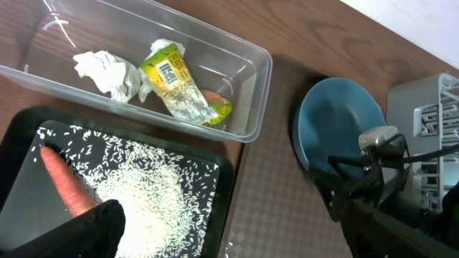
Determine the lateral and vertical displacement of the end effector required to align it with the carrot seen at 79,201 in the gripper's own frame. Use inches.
7.3 left; 5.1 down
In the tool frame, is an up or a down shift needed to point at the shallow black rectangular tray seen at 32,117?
down
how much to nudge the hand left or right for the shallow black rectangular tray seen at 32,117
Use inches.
10.0 left
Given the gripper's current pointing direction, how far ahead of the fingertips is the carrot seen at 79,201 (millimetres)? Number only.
143
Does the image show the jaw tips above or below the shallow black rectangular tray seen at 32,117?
below
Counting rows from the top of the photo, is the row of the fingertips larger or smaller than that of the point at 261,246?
smaller
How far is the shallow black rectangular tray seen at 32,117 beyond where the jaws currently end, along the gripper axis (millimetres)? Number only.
199
